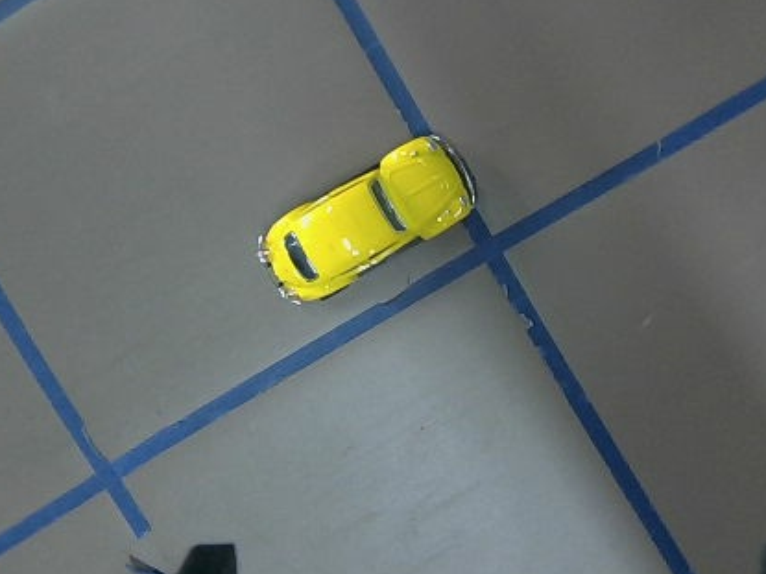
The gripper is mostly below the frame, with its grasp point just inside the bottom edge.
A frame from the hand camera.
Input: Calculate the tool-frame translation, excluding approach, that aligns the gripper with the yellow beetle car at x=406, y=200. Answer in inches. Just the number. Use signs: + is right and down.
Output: (-0.8, -2.3)
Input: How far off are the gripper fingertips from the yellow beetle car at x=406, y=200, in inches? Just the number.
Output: 9.5
